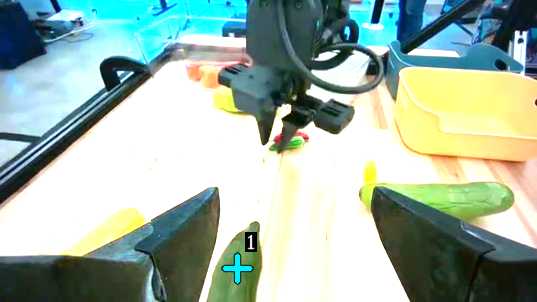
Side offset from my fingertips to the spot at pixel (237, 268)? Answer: 41 millimetres to the left
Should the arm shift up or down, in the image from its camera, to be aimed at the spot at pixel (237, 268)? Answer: down
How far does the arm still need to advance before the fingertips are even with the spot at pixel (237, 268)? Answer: about 96 millimetres
